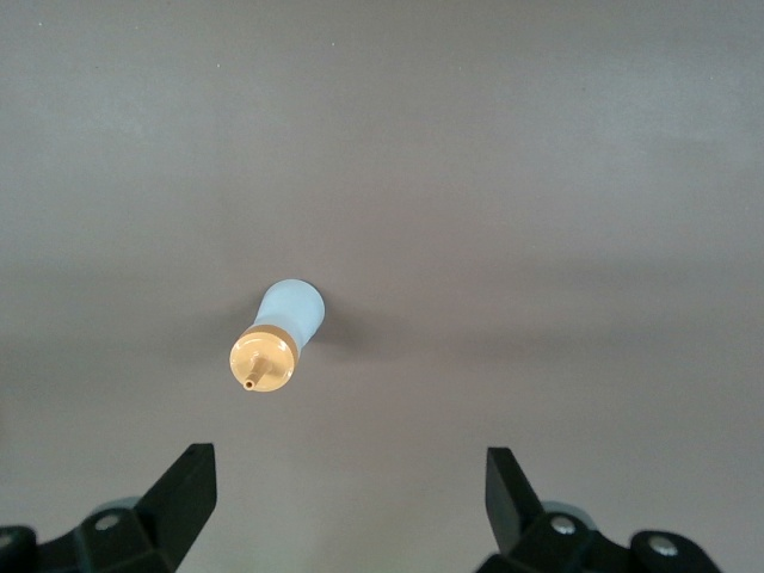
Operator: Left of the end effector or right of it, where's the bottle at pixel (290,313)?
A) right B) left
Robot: B)
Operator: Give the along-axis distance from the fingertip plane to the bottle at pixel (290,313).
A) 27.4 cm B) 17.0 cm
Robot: A)
